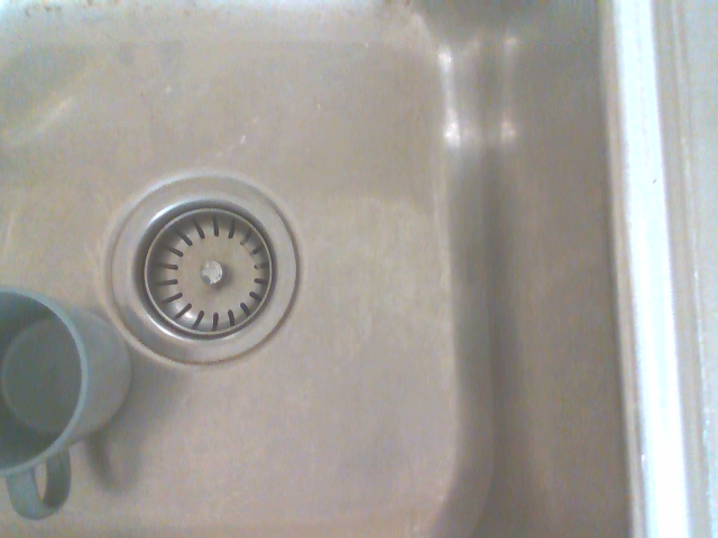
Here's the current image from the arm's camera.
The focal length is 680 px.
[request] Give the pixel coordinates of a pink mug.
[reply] not in frame
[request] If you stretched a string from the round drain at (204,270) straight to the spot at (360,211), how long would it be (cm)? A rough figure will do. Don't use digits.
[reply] ten centimetres
